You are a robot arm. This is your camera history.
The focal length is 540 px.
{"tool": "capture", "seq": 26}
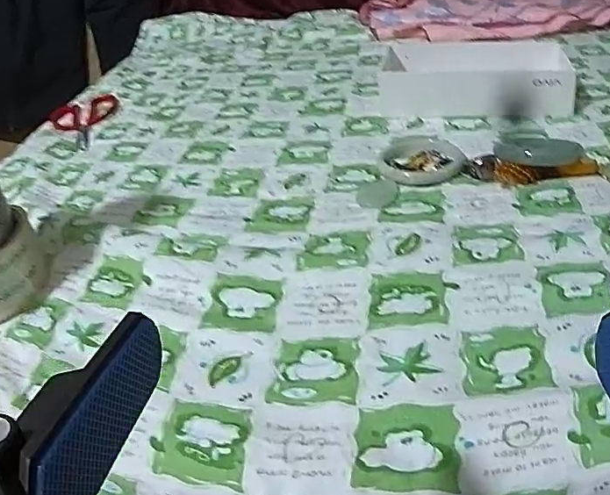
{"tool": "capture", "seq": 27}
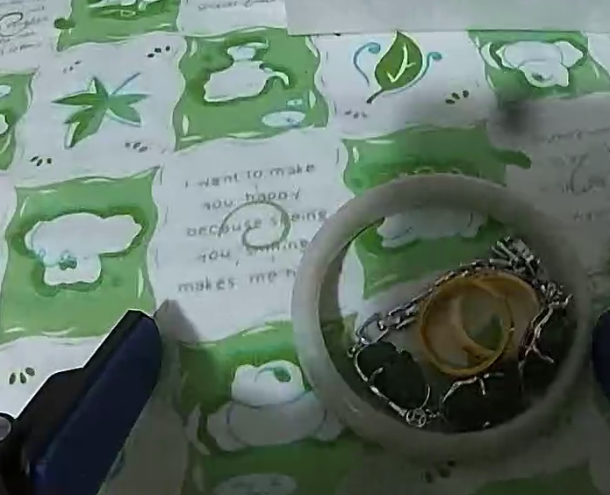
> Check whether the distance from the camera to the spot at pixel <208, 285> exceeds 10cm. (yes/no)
yes
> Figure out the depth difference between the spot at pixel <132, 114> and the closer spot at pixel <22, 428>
The spot at pixel <132, 114> sits 7.3cm further back.
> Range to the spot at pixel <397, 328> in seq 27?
It's about 12.0cm away.
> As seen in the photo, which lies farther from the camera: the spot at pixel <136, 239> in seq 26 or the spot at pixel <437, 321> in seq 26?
Looks like the spot at pixel <136, 239> in seq 26.
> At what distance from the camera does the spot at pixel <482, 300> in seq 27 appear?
Depth: 12.0cm.
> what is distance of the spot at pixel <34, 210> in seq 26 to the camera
I'd say 42.1cm.
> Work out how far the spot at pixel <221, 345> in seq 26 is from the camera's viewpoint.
Depth: 29.0cm.
